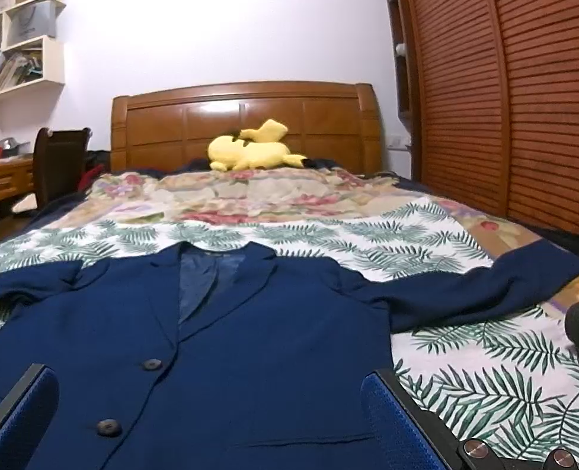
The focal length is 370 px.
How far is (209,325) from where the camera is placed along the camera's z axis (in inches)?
16.30

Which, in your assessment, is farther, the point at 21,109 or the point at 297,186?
the point at 21,109

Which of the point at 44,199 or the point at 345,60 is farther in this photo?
the point at 345,60

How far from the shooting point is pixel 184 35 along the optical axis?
1789mm

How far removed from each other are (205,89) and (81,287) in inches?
63.29

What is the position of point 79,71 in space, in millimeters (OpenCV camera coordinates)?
(-1188, -1021, 1762)

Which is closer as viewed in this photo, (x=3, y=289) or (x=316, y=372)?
(x=316, y=372)

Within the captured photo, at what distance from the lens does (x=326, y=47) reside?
187.5 centimetres

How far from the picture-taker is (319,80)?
1.92 m

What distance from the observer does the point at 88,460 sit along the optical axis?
0.602 feet

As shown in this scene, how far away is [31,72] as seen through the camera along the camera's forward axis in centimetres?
156.0

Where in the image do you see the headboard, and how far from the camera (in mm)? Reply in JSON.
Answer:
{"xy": [244, 119], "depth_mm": 1837}

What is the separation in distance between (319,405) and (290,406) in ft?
0.07

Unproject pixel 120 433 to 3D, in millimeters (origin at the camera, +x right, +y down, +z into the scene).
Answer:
(-119, 147, 218)

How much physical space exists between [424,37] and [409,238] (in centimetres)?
116.5

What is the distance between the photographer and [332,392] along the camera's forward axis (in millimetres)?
279

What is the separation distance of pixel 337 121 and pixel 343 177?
0.43 m

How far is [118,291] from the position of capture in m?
0.49
